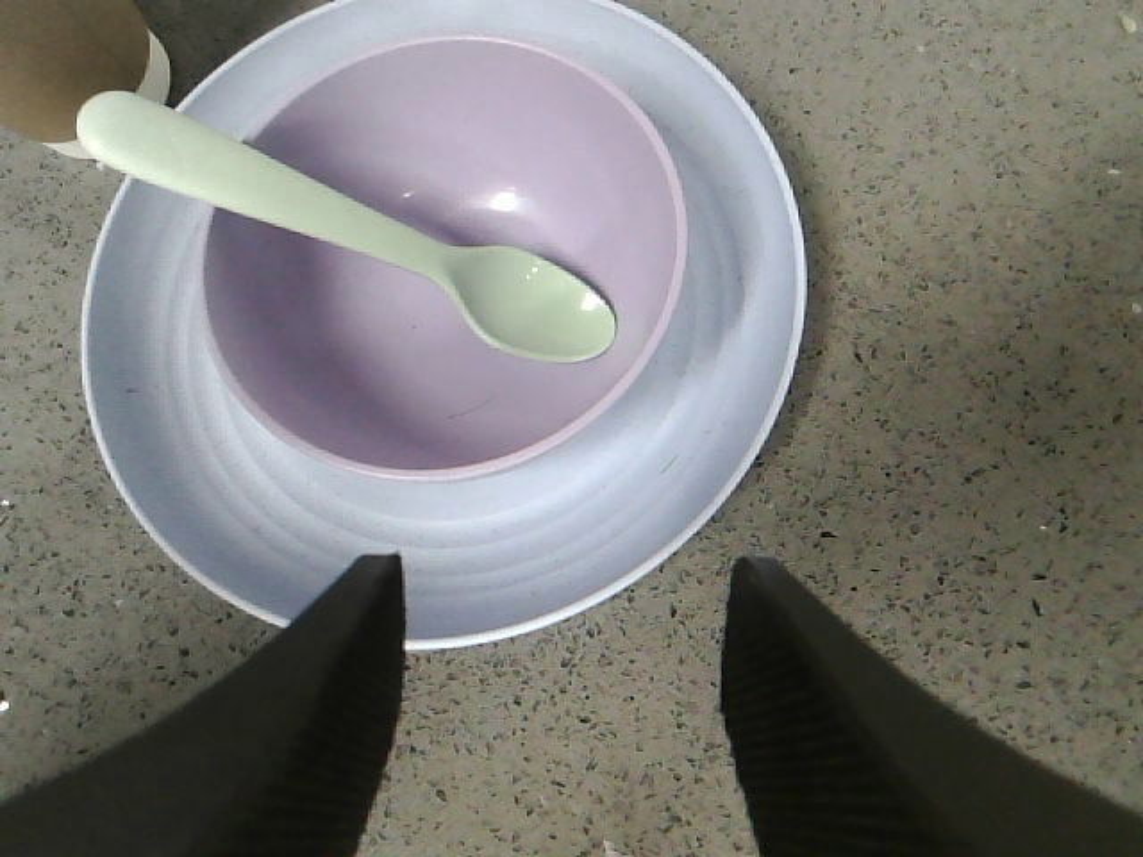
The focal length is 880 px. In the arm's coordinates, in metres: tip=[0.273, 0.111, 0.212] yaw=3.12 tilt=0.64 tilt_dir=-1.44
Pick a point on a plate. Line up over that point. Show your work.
Plate: pixel (509, 552)
Spot straight below the gripper: (615, 631)
Gap right in the picture ~ -0.029 m
Gap up in the picture ~ 0.020 m
Picture right, in the arm's axes = (cos(yaw), sin(yaw)) = (cos(3.12), sin(3.12)) = (-1.000, 0.022)
Picture up, in the arm's axes = (-sin(yaw), cos(yaw)) = (-0.022, -1.000)
Move = gap right * picture right + gap up * picture up = -0.029 * (-1.000, 0.022) + 0.020 * (-0.022, -1.000) = (0.029, -0.021) m
Target = tip + move = (0.273, 0.111) + (0.029, -0.021) = (0.302, 0.090) m
Length of the move = sqrt(0.029**2 + (-0.021)**2) = 0.036 m
Already lined up (within 0.02 m)? 0.036 >= 0.02, so no
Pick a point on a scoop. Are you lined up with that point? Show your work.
Scoop: pixel (529, 307)
Spot straight below the gripper: (615, 631)
Gap right in the picture ~ -0.027 m
Gap up in the picture ~ 0.096 m
Picture right, in the arm's axes = (cos(yaw), sin(yaw)) = (cos(3.12), sin(3.12)) = (-1.000, 0.022)
Picture up, in the arm's axes = (-sin(yaw), cos(yaw)) = (-0.022, -1.000)
Move = gap right * picture right + gap up * picture up = -0.027 * (-1.000, 0.022) + 0.096 * (-0.022, -1.000) = (0.025, -0.097) m
Target = tip + move = (0.273, 0.111) + (0.025, -0.097) = (0.298, 0.014) m
Length of the move = sqrt(0.025**2 + (-0.097)**2) = 0.100 m
Lined up (within 0.02 m)? 0.100 >= 0.02, so no
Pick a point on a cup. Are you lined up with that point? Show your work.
Cup: pixel (68, 52)
Spot straight below the gripper: (615, 631)
Gap right in the picture ~ -0.177 m
Gap up in the picture ~ 0.179 m
Picture right, in the arm's axes = (cos(yaw), sin(yaw)) = (cos(3.12), sin(3.12)) = (-1.000, 0.022)
Picture up, in the arm's axes = (-sin(yaw), cos(yaw)) = (-0.022, -1.000)
Move = gap right * picture right + gap up * picture up = -0.177 * (-1.000, 0.022) + 0.179 * (-0.022, -1.000) = (0.173, -0.183) m
Target = tip + move = (0.273, 0.111) + (0.173, -0.183) = (0.446, -0.072) m
Length of the move = sqrt(0.173**2 + (-0.183)**2) = 0.252 m
Lined up (within 0.02 m)? 0.252 >= 0.02, so no
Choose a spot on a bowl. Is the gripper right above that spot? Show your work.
Bowl: pixel (483, 141)
Spot straight below the gripper: (615, 631)
Gap right in the picture ~ -0.043 m
Gap up in the picture ~ 0.153 m
Picture right, in the arm's axes = (cos(yaw), sin(yaw)) = (cos(3.12), sin(3.12)) = (-1.000, 0.022)
Picture up, in the arm's axes = (-sin(yaw), cos(yaw)) = (-0.022, -1.000)
Move = gap right * picture right + gap up * picture up = -0.043 * (-1.000, 0.022) + 0.153 * (-0.022, -1.000) = (0.040, -0.154) m
Target = tip + move = (0.273, 0.111) + (0.040, -0.154) = (0.313, -0.043) m
Length of the move = sqrt(0.040**2 + (-0.154)**2) = 0.159 m
Lined up (within 0.02 m)? 0.159 >= 0.02, so no
